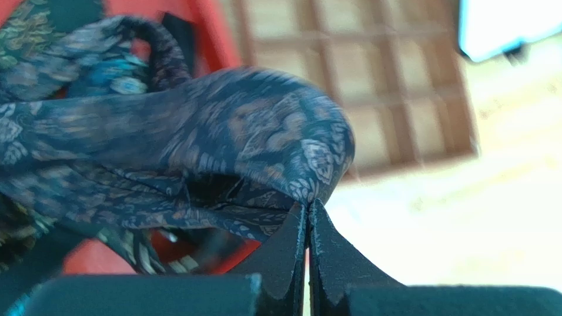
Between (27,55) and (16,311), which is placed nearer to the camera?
(16,311)

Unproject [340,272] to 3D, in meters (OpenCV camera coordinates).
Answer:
(0.013, 0.024, 0.080)

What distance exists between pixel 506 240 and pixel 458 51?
270mm

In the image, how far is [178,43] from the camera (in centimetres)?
40.3

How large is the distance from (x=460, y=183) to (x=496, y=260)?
0.390 ft

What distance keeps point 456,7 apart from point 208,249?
43.6 centimetres

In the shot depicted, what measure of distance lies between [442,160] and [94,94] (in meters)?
0.40

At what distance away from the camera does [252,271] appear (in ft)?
0.27

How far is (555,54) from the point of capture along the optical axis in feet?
1.84

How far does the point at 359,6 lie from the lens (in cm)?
47.8

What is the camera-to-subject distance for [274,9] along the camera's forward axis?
0.46 meters

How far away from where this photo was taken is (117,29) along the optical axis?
1.165ft

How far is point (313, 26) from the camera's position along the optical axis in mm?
462

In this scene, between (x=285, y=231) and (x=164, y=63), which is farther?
(x=164, y=63)

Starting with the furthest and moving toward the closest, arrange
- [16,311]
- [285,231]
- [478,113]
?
1. [478,113]
2. [16,311]
3. [285,231]

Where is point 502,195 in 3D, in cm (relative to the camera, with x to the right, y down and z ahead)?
(31.4, 5.3, 51.5)

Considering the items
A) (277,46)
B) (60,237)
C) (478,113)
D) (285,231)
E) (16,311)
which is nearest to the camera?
(285,231)

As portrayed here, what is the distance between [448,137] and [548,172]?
0.18 metres

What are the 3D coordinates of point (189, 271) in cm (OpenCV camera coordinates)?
(-8.3, 10.4, 35.5)

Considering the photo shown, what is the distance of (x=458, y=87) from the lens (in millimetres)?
466

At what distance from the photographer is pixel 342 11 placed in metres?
0.47

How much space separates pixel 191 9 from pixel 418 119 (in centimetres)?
31.1

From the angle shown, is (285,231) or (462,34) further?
(462,34)
